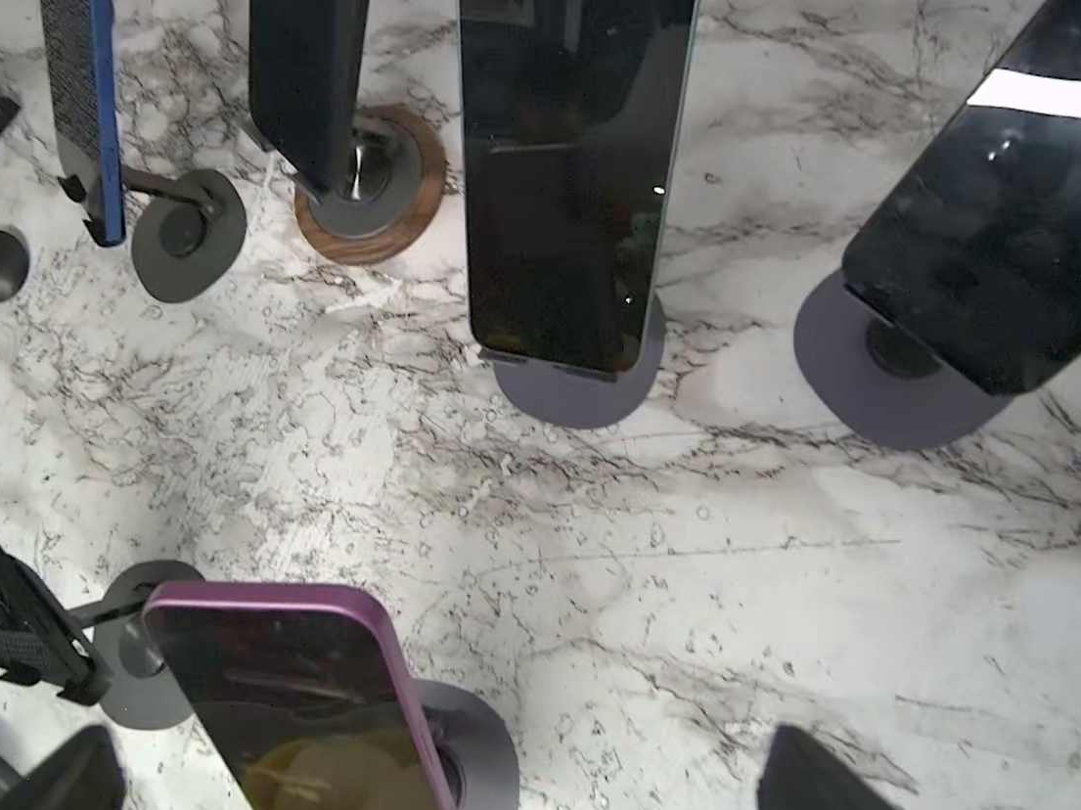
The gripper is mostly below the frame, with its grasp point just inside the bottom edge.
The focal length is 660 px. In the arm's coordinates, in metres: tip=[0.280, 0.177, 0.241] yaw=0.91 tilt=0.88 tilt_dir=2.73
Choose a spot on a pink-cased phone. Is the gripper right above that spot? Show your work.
Pink-cased phone: pixel (247, 600)
Where the gripper would land: (597, 716)
Offset right in the image ≈ -0.079 m
Offset up in the image ≈ 0.032 m
Image right, in the arm's axes = (cos(yaw), sin(yaw)) = (cos(0.91), sin(0.91)) = (0.614, 0.790)
Image up, in the arm's axes = (-sin(yaw), cos(yaw)) = (-0.790, 0.614)
Move = offset right × image right + offset up × image up = -0.079 × (0.614, 0.790) + 0.032 × (-0.790, 0.614) = (-0.074, -0.043) m
New position = tip + move = (0.280, 0.177) + (-0.074, -0.043) = (0.206, 0.134) m
Distance to move = √((-0.074)² + (-0.043)²) = 0.086 m
Lined up (within 0.02 m)? 0.086 ≥ 0.02, so no
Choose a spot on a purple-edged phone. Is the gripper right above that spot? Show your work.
Purple-edged phone: pixel (287, 665)
Where the gripper would land: (597, 716)
Offset right in the image ≈ -0.075 m
Offset up in the image ≈ 0.017 m
Image right, in the arm's axes = (cos(yaw), sin(yaw)) = (cos(0.91), sin(0.91)) = (0.614, 0.790)
Image up, in the arm's axes = (-sin(yaw), cos(yaw)) = (-0.790, 0.614)
Move = offset right × image right + offset up × image up = -0.075 × (0.614, 0.790) + 0.017 × (-0.790, 0.614) = (-0.059, -0.049) m
New position = tip + move = (0.280, 0.177) + (-0.059, -0.049) = (0.221, 0.128) m
Distance to move = √((-0.059)² + (-0.049)²) = 0.077 m
Lined up (within 0.02 m)? 0.077 ≥ 0.02, so no
